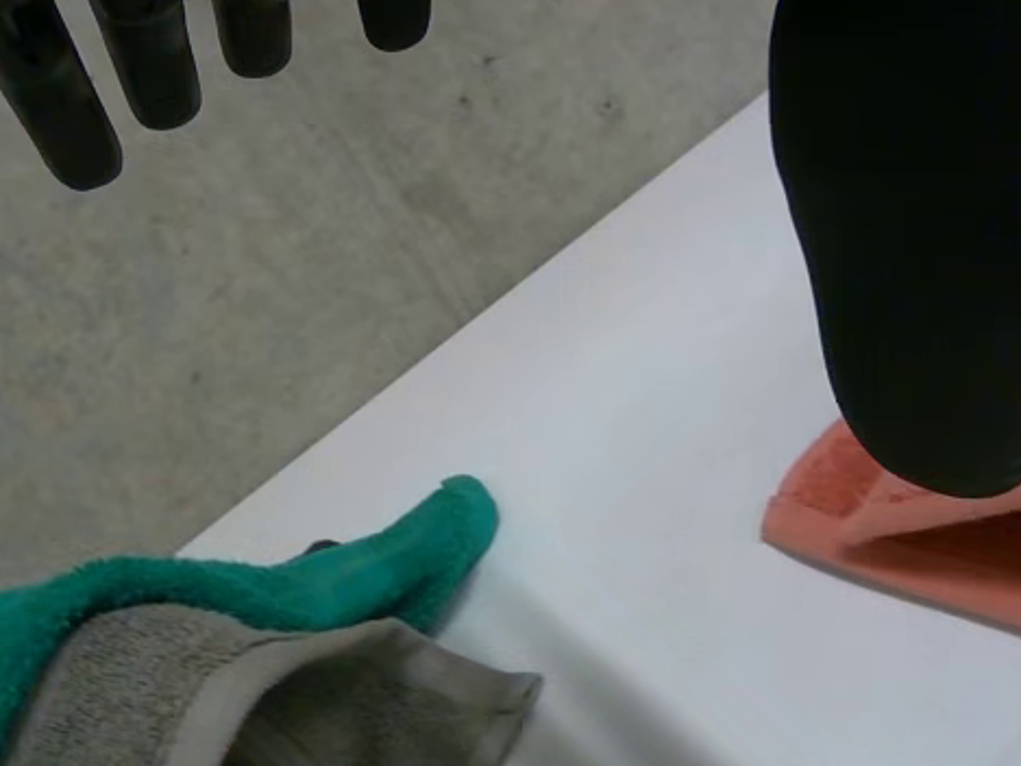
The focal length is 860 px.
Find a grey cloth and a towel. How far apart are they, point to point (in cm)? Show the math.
Grey cloth: pixel (179, 725), depth ≈ 22.7 cm
Towel: pixel (976, 558), depth ≈ 23.4 cm
Difference in the image plane ≈ 22.2 cm
Depth difference = 23.4 − 22.7 = 0.7 cm
Total distance = √(difference in the image plane² + depth difference²) = √(22.2² + 0.7²) = 22.2 cm
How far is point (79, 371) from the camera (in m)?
0.631
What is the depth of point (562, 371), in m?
0.518
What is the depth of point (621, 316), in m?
0.538
